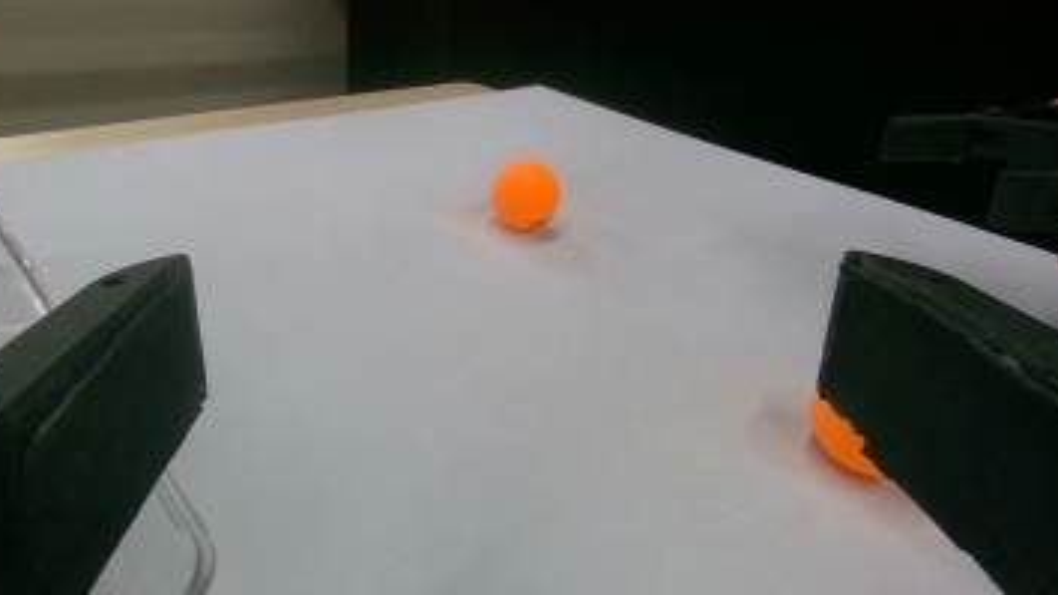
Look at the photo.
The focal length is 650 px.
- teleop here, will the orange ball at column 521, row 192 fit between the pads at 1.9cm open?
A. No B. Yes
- A.
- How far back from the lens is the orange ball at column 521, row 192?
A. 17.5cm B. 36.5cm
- B.
